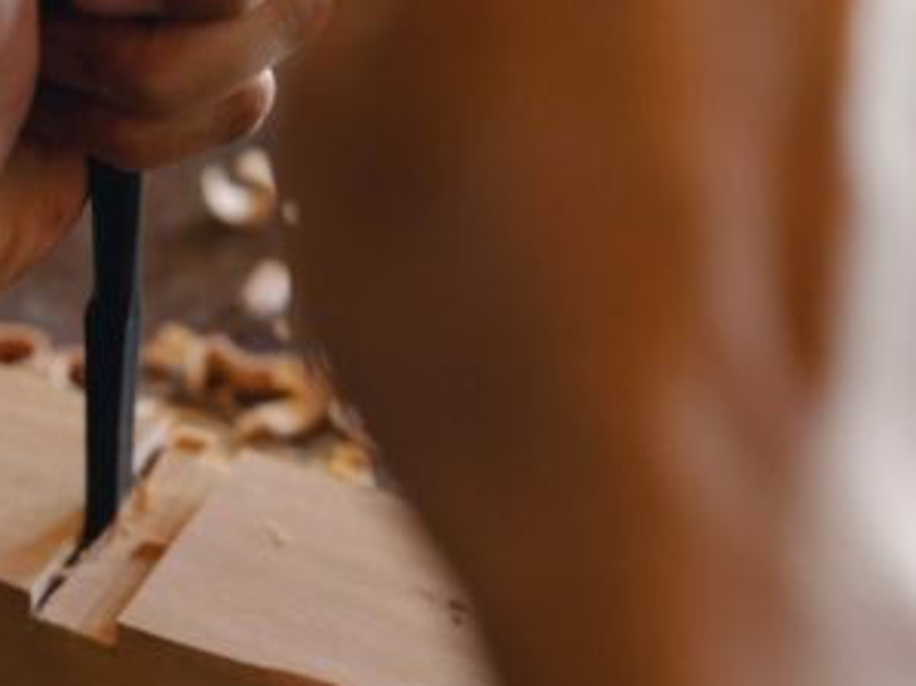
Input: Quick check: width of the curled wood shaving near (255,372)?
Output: 0.012 m
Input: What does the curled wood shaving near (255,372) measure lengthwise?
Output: 0.029 m
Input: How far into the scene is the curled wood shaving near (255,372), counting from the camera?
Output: 0.896 m
